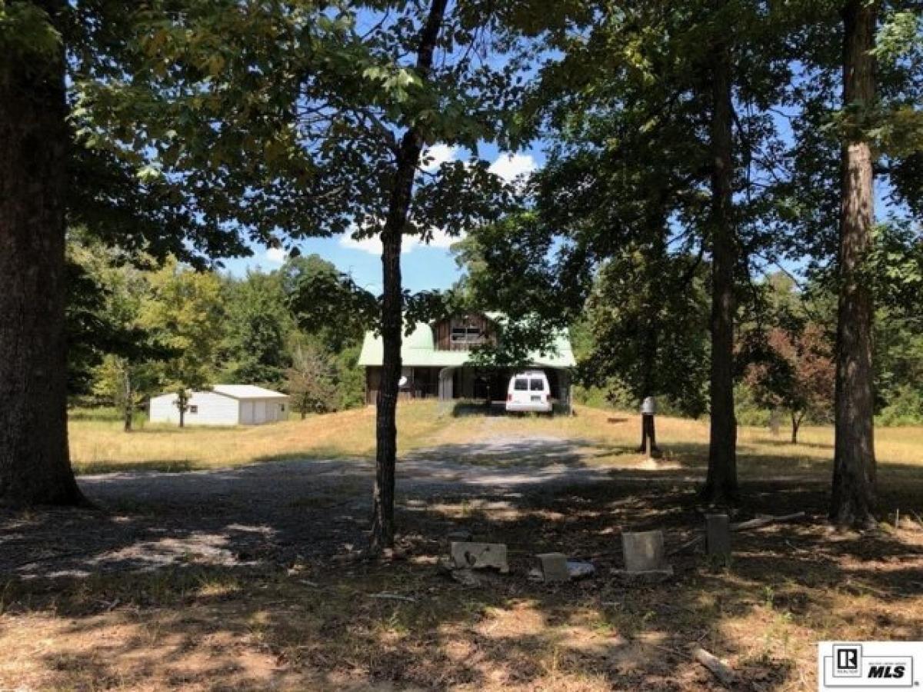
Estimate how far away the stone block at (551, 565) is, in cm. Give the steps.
Endpoints: (539, 567), (568, 567)
Physical size ~ 23.7 cm
Size in the image = 568 - 539 = 29 px
Focal length ~ 770 px
Depth = focal length * physical size / size in the image = 770 * 23.7 / 29 = 629.3 cm
